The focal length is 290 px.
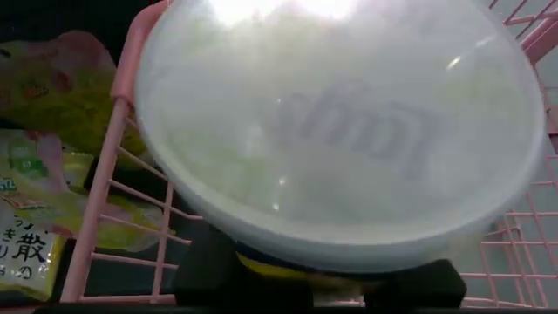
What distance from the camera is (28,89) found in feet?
0.873

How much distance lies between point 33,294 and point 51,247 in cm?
5.8

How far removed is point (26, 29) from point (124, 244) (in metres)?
0.228

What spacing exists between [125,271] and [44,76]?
238 millimetres

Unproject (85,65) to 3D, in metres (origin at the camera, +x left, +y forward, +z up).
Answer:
(0.170, 0.254, 0.081)

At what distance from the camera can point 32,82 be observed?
0.262 meters

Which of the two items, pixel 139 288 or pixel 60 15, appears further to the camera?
pixel 139 288

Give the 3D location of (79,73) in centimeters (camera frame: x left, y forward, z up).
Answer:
(17.8, 25.8, 7.6)

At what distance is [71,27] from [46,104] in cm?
8.7

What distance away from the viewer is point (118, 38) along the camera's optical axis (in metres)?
0.242

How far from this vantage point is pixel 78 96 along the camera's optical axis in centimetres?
27.2

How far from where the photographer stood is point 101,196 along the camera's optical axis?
0.145 meters

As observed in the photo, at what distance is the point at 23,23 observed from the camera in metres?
0.233

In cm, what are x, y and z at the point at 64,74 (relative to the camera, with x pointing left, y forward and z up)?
(19.1, 25.8, 7.5)

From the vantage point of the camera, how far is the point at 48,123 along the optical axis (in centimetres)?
28.9

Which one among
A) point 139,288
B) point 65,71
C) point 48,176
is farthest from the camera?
point 139,288

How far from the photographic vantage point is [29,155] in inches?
8.22

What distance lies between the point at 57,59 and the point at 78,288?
215 millimetres

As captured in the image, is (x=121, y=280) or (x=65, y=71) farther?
(x=121, y=280)

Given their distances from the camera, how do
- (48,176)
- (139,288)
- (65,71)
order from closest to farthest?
(48,176) < (65,71) < (139,288)

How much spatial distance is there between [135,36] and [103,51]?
8.8 centimetres

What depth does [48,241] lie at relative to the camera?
0.365 m

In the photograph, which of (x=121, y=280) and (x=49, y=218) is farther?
(x=121, y=280)
